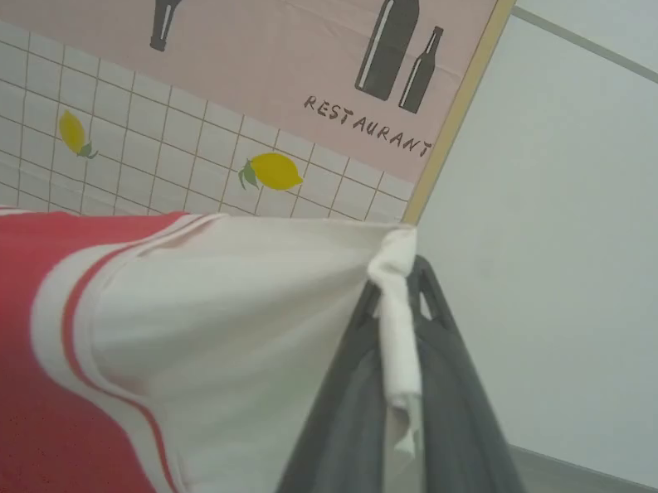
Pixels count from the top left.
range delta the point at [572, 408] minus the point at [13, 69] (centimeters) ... 27
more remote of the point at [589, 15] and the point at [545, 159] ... point at [545, 159]
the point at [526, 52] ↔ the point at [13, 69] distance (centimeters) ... 72
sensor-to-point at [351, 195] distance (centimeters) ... 57
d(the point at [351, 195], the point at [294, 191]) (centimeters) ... 8
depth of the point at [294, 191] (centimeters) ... 58
